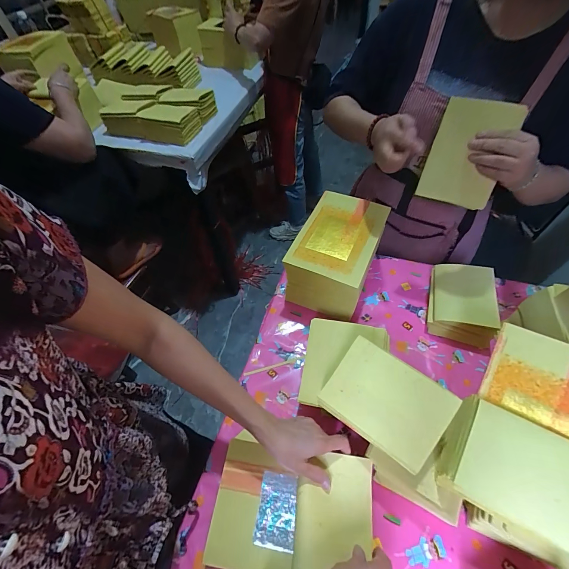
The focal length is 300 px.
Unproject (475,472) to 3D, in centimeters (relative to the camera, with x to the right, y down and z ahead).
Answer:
(24.4, 24.0, 38.0)

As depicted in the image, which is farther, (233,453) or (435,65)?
(435,65)

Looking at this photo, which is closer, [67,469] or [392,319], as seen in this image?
[67,469]

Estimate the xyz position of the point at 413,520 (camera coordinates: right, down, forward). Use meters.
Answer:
(0.202, 0.369, 0.464)

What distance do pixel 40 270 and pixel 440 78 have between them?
0.701 metres

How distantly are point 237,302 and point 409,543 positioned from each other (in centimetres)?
126.3

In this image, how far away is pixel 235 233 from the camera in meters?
1.938

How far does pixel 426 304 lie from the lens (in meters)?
0.676

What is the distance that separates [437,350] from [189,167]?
918mm

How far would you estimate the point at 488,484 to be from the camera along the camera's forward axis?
1.225 feet

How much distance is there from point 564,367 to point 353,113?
598mm

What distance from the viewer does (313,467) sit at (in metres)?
0.441

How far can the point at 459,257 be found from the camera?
31.43 inches

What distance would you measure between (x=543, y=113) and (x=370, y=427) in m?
0.625

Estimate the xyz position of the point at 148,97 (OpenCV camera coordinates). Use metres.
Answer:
(-0.491, -0.678, 1.074)

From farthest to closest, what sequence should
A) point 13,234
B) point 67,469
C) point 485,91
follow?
point 485,91 > point 67,469 > point 13,234

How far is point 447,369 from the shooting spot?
0.599 m

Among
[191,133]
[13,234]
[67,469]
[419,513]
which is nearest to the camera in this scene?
[13,234]

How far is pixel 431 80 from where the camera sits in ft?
1.875

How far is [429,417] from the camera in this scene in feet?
1.327

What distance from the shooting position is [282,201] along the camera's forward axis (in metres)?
1.692

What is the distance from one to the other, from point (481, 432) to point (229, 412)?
13.46 inches

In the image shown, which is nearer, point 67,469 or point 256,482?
point 67,469
